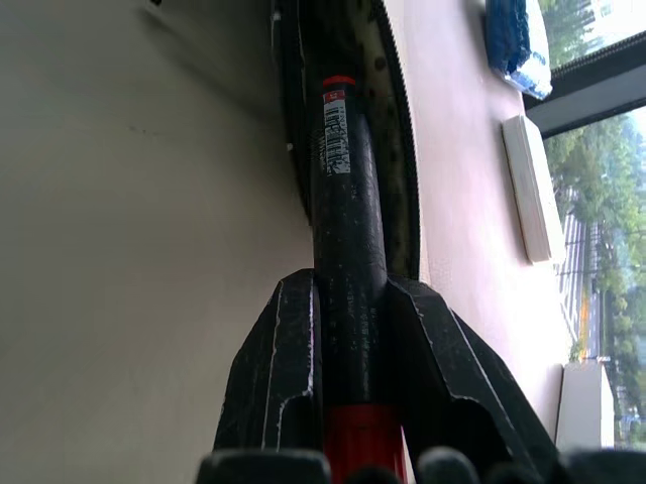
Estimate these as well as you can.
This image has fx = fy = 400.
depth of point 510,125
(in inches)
Depth: 17.3 inches.
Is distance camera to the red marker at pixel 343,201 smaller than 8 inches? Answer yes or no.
Yes.
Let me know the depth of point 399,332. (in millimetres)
Depth: 79 millimetres.
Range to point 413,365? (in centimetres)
Roughly 7.0 centimetres from the viewpoint.
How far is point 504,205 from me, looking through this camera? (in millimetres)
408 millimetres, roughly.
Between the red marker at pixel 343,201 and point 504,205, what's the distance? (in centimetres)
It's about 35.9 centimetres.
